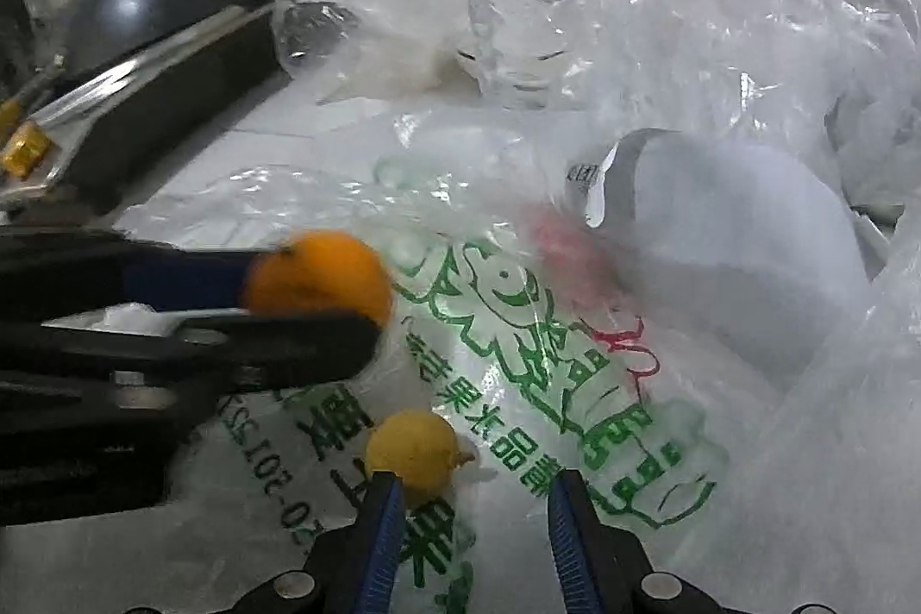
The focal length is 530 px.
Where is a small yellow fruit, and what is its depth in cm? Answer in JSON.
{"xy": [412, 445], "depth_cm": 13.3}
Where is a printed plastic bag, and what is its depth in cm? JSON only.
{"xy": [920, 488], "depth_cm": 8.0}
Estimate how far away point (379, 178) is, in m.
0.178
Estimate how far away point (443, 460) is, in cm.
13.5
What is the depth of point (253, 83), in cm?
43.7
